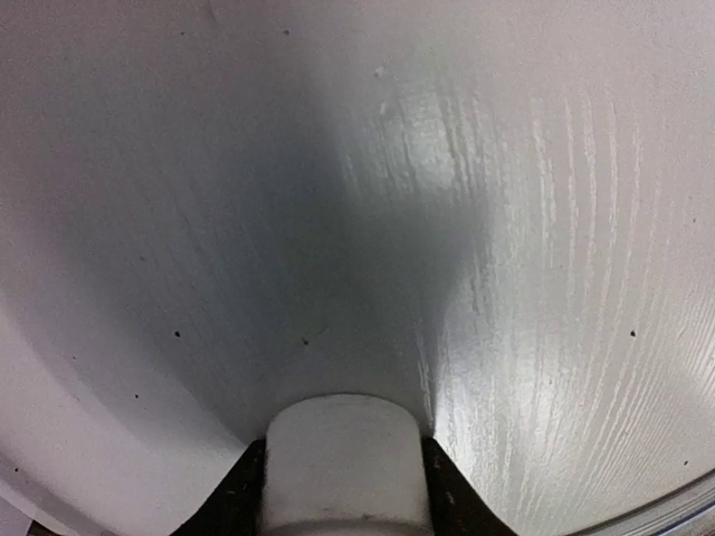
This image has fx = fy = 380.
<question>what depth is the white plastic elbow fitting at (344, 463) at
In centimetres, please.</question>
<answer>6.4 centimetres</answer>
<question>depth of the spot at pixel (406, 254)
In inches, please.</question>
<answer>2.4 inches</answer>
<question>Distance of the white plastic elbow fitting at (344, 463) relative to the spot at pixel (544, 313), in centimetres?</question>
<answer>4.8 centimetres</answer>
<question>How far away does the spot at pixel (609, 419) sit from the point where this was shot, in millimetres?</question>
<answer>90 millimetres</answer>
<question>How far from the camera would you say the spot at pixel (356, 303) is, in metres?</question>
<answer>0.066 metres</answer>
